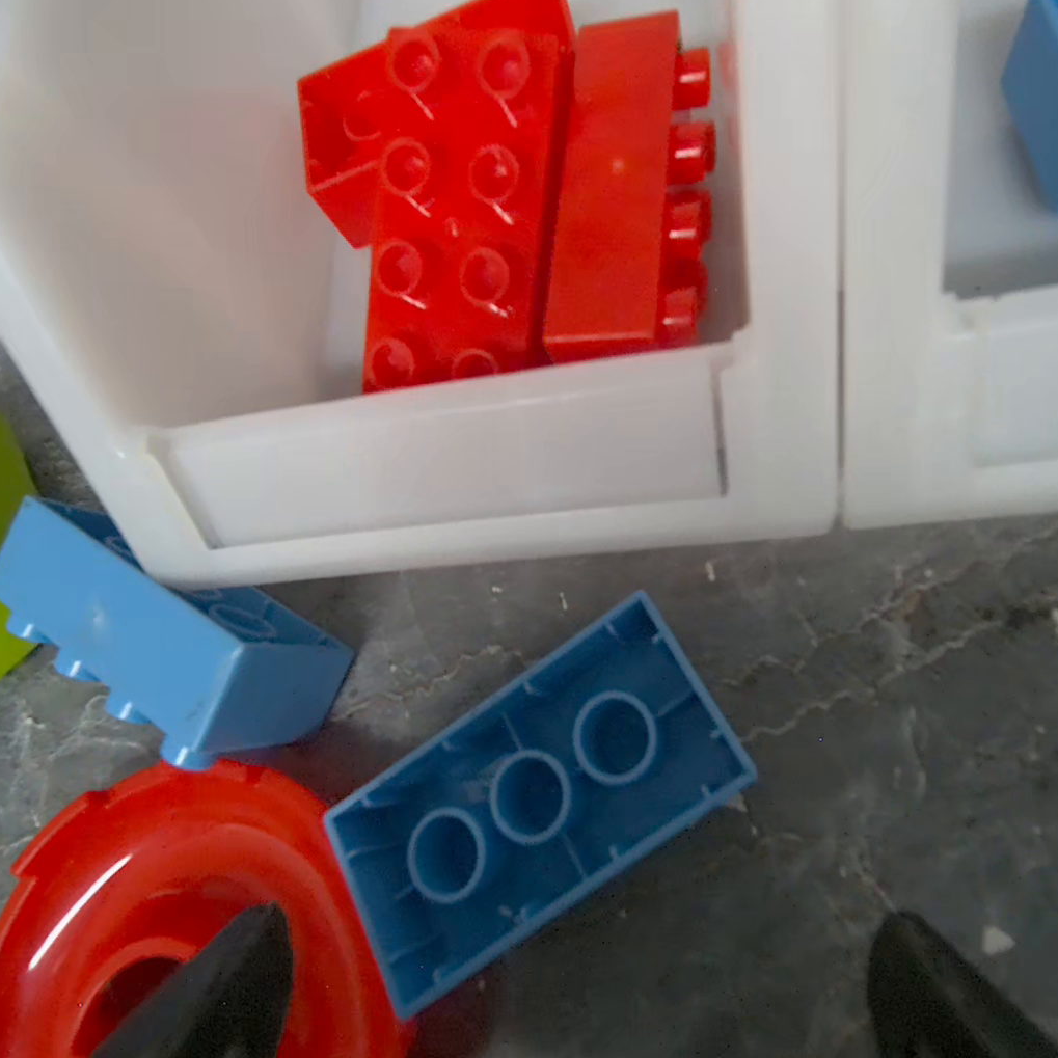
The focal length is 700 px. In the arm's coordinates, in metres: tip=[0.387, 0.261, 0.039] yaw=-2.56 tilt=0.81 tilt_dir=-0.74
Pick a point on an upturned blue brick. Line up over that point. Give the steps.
Upturned blue brick: at (541, 792)
Going straight down, the gripper lands at: (623, 903)
Offset right in the picture: about -0.010 m
Offset up in the picture: about 0.018 m
Picture right, in the arm's axes = (cos(yaw), sin(yaw)) = (cos(-2.56), sin(-2.56)) = (-0.836, -0.549)
Picture up, in the arm's axes = (-sin(yaw), cos(yaw)) = (0.549, -0.836)
Move = offset right * picture right + offset up * picture up = -0.010 * (-0.836, -0.549) + 0.018 * (0.549, -0.836) = (0.018, -0.010) m
Target = tip + move = (0.387, 0.261) + (0.018, -0.010) = (0.405, 0.251) m
Distance to move = sqrt(0.018^2 + (-0.010)^2) = 0.021 m
Lined up before the move (within 0.02 m)? 0.021 >= 0.02, so no
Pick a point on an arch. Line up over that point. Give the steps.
Arch: at (144, 921)
Going straight down, the gripper lands at: (623, 903)
Offset right in the picture: about -0.087 m
Offset up in the picture: about -0.003 m
Picture right, in the arm's axes = (cos(yaw), sin(yaw)) = (cos(-2.56), sin(-2.56)) = (-0.836, -0.549)
Picture up, in the arm's axes = (-sin(yaw), cos(yaw)) = (0.549, -0.836)
Move = offset right * picture right + offset up * picture up = -0.087 * (-0.836, -0.549) + (-0.003) * (0.549, -0.836) = (0.071, 0.050) m
Target = tip + move = (0.387, 0.261) + (0.071, 0.050) = (0.458, 0.311) m
Distance to move = sqrt(0.071^2 + 0.050^2) = 0.087 m
Lined up before the move (within 0.02 m)? 0.087 >= 0.02, so no
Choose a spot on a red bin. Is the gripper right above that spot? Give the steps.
Red bin: at (450, 459)
Going straight down, the gripper lands at: (623, 903)
Offset right in the picture: about -0.017 m
Offset up in the picture: about 0.064 m
Picture right, in the arm's axes = (cos(yaw), sin(yaw)) = (cos(-2.56), sin(-2.56)) = (-0.836, -0.549)
Picture up, in the arm's axes = (-sin(yaw), cos(yaw)) = (0.549, -0.836)
Move = offset right * picture right + offset up * picture up = -0.017 * (-0.836, -0.549) + 0.064 * (0.549, -0.836) = (0.049, -0.044) m
Target = tip + move = (0.387, 0.261) + (0.049, -0.044) = (0.436, 0.217) m
Distance to move = sqrt(0.049^2 + (-0.044)^2) = 0.066 m
Lined up (within 0.02 m)? 0.066 >= 0.02, so no
